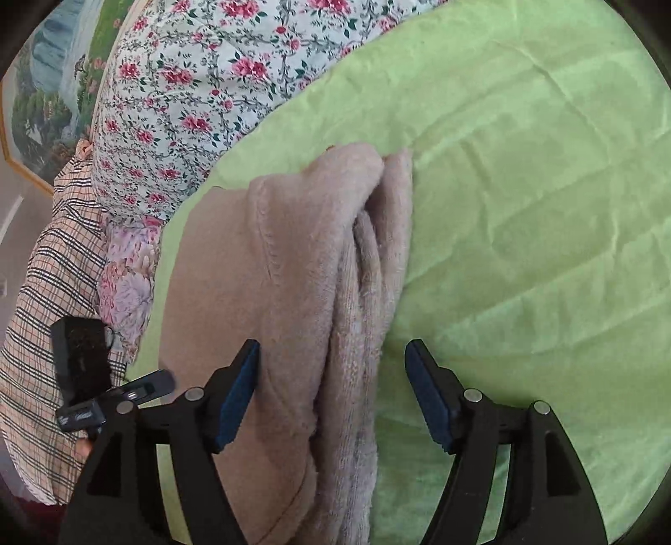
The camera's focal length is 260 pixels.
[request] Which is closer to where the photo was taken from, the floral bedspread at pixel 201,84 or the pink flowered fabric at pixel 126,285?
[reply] The floral bedspread.
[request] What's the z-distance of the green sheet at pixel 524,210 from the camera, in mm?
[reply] 101 millimetres.
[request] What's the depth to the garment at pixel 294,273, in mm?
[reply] 117 millimetres.
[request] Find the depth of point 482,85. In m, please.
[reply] 0.134 metres.
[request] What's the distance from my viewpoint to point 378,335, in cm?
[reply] 11.8 centimetres.
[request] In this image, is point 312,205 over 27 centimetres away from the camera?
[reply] No.
